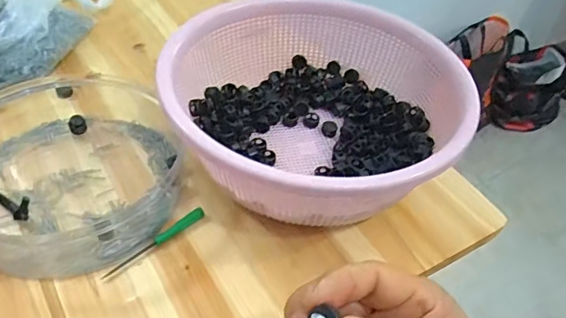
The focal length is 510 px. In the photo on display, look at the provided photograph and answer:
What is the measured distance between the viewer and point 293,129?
54.5cm

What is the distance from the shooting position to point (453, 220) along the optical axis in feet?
1.559

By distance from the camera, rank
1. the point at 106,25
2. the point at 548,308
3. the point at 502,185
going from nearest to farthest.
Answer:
the point at 106,25 < the point at 548,308 < the point at 502,185

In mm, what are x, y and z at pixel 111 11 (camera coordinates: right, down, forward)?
(-239, -207, 710)

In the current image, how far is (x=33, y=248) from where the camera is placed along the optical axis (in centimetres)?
41.8

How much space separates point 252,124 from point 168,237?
0.512 feet

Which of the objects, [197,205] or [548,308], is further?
[548,308]

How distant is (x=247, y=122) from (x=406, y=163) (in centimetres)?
17.1

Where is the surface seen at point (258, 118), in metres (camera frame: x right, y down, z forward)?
(-0.026, -0.043, 0.535)

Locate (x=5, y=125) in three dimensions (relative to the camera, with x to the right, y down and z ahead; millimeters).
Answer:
(-283, -34, 523)

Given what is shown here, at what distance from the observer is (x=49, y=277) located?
15.89 inches

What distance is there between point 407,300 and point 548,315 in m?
1.268

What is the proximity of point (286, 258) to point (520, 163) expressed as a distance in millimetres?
1687

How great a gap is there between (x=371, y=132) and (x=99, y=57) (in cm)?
35.0

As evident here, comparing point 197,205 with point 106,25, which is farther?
point 106,25

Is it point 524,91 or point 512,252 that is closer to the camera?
point 512,252

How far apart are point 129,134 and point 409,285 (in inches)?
14.10

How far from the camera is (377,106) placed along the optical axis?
55.5 centimetres

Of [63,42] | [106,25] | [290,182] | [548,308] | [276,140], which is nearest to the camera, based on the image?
[290,182]

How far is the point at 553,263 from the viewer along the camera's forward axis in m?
1.329

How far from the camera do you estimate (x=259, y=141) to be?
0.518 metres

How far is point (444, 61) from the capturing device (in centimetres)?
48.2

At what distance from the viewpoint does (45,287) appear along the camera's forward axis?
399 mm
